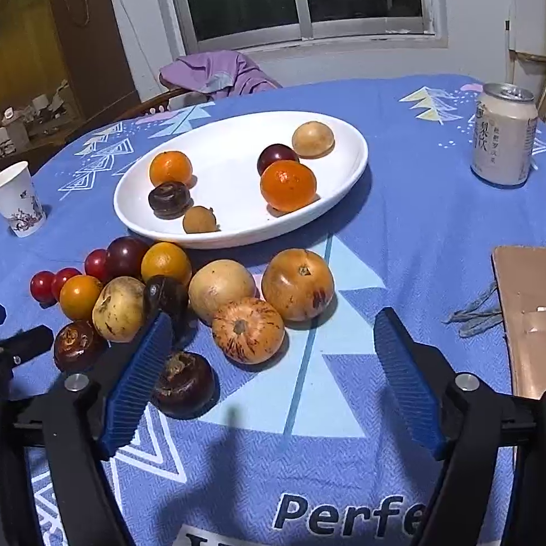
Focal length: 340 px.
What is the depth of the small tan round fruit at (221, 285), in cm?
22.2
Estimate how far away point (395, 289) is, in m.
0.215
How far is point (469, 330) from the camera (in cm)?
17.4
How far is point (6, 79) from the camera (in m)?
1.204
